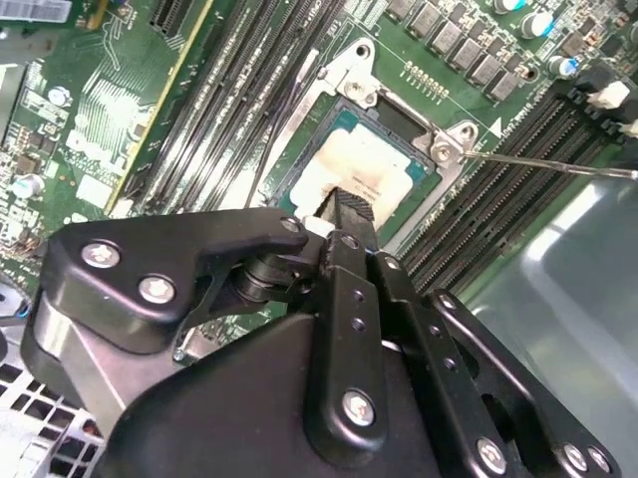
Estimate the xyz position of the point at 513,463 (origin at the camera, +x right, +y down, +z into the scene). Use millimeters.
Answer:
(35, 40, 69)

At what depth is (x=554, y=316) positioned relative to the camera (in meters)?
0.164

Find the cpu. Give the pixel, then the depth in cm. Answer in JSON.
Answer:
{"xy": [367, 160], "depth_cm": 16.8}

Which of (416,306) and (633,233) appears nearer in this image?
(416,306)

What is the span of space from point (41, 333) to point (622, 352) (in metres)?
0.171

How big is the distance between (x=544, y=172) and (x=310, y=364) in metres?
0.152

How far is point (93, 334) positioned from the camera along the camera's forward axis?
2.69 inches

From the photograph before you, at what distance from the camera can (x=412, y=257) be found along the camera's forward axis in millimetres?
196

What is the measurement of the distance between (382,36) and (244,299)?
114 mm

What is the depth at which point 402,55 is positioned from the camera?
0.156 m

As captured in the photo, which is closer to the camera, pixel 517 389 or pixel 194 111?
pixel 517 389

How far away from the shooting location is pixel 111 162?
0.175 m

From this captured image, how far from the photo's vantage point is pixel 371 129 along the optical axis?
166 millimetres

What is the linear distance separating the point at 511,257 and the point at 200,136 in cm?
16.0

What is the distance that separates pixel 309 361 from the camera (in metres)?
0.077

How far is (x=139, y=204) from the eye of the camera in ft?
0.569

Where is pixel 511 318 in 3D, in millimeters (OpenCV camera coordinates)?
(90, 38, 182)

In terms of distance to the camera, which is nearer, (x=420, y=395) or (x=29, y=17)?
(x=420, y=395)
